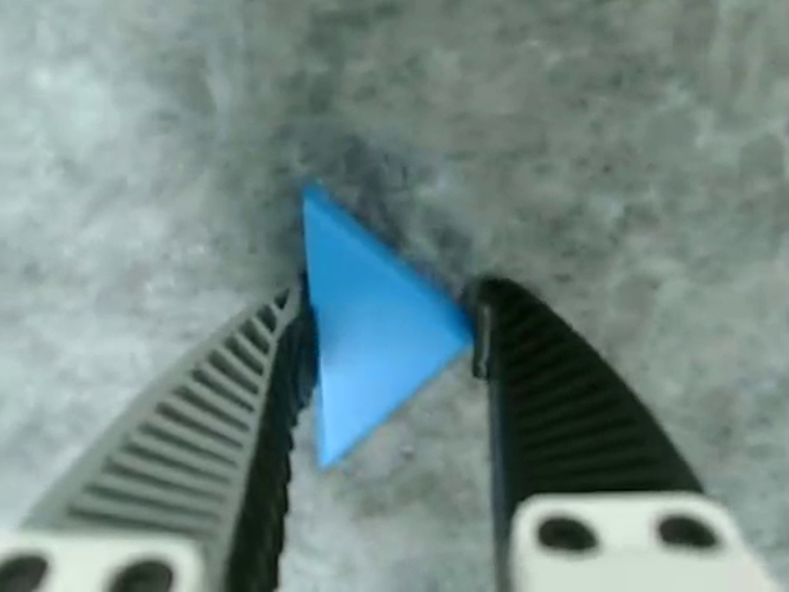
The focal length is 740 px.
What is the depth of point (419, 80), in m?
0.11
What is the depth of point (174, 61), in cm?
10.5
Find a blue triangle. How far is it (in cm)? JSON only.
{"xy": [375, 331], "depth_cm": 12.1}
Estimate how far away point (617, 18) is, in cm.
10.7
